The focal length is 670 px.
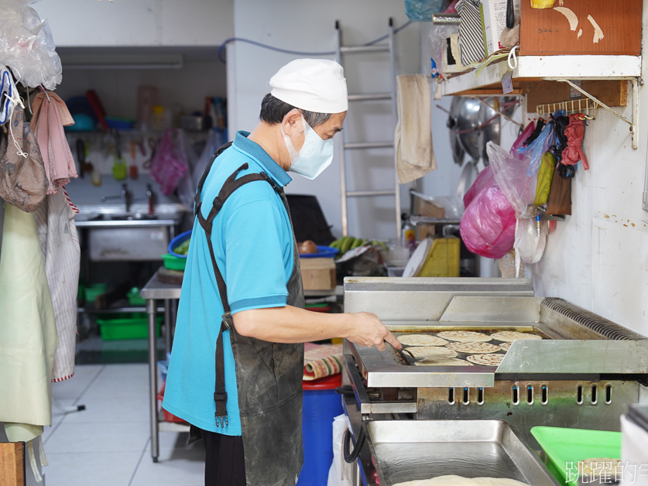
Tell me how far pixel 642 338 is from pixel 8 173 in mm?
1793

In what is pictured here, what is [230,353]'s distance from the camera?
1498mm

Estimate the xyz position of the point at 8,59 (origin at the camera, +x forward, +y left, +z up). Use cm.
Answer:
(197, 93, 54)

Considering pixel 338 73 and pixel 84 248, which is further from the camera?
pixel 84 248

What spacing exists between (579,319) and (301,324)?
0.82 meters

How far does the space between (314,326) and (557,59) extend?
31.7 inches

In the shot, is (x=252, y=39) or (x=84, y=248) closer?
(x=252, y=39)

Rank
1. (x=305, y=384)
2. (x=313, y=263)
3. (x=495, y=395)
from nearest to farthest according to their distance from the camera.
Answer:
(x=495, y=395) < (x=305, y=384) < (x=313, y=263)

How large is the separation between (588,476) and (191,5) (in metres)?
4.52

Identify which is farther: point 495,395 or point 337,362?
point 337,362

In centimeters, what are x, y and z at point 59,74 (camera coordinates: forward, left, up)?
(218, 86, 55)

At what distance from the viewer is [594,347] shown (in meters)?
1.52

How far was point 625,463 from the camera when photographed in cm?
80

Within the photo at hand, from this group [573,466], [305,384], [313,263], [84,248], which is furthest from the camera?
[84,248]

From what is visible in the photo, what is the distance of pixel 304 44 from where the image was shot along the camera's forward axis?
15.0ft

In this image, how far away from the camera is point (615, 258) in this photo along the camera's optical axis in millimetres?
1740

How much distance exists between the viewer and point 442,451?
144 centimetres

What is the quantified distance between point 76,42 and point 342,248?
8.40ft

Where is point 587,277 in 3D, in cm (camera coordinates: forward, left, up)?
(191, -75, -10)

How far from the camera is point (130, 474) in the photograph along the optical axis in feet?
9.78

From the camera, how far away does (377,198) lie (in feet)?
15.6

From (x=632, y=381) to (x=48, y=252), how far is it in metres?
1.89

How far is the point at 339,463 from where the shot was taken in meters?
2.02
